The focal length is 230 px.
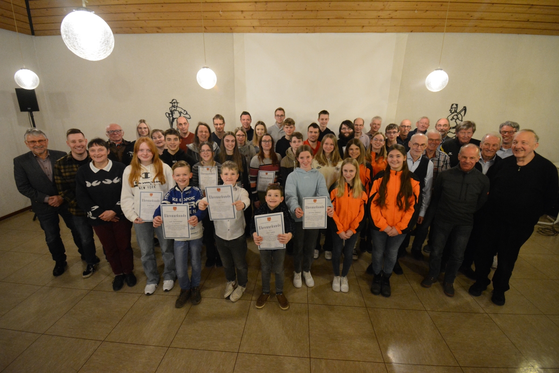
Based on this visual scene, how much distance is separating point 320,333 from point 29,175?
3.86 metres

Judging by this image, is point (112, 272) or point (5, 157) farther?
point (5, 157)

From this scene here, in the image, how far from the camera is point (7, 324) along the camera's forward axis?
2301 mm

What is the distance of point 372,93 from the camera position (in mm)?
5199

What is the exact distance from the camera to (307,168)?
254 cm

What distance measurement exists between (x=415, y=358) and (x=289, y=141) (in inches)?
121

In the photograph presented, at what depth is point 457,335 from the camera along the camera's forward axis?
86.5 inches

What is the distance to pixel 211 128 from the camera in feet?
19.1

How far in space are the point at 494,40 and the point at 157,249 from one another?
7783 mm

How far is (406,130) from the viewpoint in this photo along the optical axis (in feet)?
14.2

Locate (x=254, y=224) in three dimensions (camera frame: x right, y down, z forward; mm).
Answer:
(-258, 381, 2344)

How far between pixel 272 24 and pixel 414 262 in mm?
5069

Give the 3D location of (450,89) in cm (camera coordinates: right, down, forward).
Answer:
(383, -217, 516)

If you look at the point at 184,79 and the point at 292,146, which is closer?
the point at 292,146

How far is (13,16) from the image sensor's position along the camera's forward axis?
450 centimetres

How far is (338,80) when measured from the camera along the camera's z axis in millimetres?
5152

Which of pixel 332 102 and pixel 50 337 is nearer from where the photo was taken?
pixel 50 337

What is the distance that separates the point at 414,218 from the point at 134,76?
630 centimetres

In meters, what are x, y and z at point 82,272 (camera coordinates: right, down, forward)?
(-2.63, 1.15, 3.08)

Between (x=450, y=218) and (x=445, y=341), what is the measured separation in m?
1.21

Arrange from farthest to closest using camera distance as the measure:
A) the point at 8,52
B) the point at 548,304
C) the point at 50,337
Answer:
the point at 8,52 → the point at 548,304 → the point at 50,337

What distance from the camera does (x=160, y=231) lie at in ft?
8.33

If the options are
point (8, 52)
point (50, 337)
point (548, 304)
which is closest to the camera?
point (50, 337)
